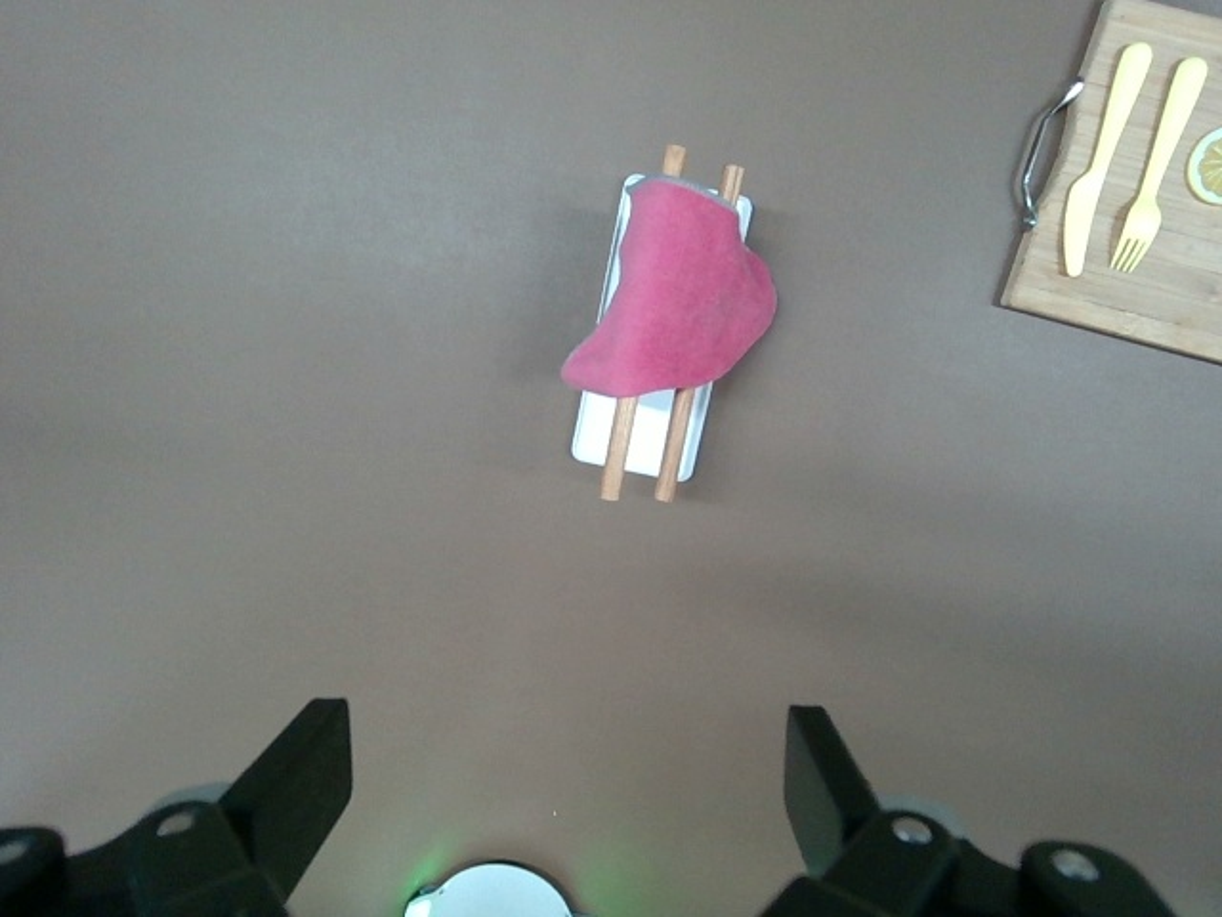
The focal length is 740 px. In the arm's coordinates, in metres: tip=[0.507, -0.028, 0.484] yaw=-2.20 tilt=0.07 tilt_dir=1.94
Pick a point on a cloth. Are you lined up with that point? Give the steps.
Cloth: pixel (694, 300)
Spot straight below the gripper: (621, 480)
Offset right in the picture ≈ 0.052 m
Offset up in the picture ≈ 0.123 m
Picture right, in the arm's axes = (cos(yaw), sin(yaw)) = (cos(-2.20), sin(-2.20)) = (-0.589, -0.808)
Picture up, in the arm's axes = (-sin(yaw), cos(yaw)) = (0.808, -0.589)
Move = offset right × picture right + offset up × picture up = 0.052 × (-0.589, -0.808) + 0.123 × (0.808, -0.589) = (0.069, -0.114) m
Target = tip + move = (0.507, -0.028) + (0.069, -0.114) = (0.576, -0.142) m
Length of the move = √(0.069² + (-0.114)²) = 0.133 m
Lined up (within 0.02 m)? 0.133 ≥ 0.02, so no
